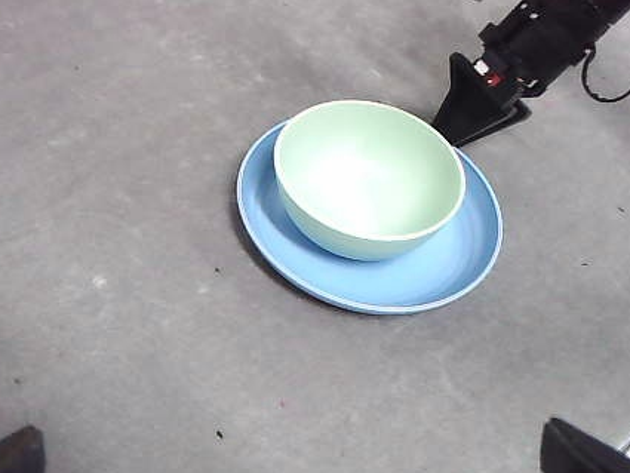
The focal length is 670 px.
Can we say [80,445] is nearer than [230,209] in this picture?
Yes

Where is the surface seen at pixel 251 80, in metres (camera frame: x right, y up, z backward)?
(-0.057, 0.139, -0.613)

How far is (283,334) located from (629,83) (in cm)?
48.3

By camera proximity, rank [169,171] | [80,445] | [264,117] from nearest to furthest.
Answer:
1. [80,445]
2. [169,171]
3. [264,117]

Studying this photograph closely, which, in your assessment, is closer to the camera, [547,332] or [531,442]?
[531,442]

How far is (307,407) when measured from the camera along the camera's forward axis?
1.354 ft

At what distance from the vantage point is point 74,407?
15.28 inches

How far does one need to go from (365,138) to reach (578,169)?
20.5 centimetres

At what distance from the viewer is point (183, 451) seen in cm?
38.2

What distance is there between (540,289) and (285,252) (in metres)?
0.20

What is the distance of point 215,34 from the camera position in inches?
25.42

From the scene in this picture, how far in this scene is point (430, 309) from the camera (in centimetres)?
48.2

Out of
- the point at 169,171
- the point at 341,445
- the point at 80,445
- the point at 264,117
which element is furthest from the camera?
the point at 264,117

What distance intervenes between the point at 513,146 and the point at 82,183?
37.1 cm

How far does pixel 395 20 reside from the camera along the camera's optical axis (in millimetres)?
714

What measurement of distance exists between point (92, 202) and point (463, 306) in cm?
28.0

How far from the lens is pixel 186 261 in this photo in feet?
1.54

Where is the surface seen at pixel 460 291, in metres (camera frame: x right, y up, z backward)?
(0.100, -0.038, -0.466)

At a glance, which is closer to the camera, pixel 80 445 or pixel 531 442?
pixel 80 445

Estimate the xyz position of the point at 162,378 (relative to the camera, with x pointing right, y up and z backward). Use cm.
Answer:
(-9.4, -8.8, -40.8)

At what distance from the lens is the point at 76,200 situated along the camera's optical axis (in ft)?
1.60

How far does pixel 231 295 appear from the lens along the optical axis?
1.496 ft

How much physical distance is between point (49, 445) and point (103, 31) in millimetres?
394
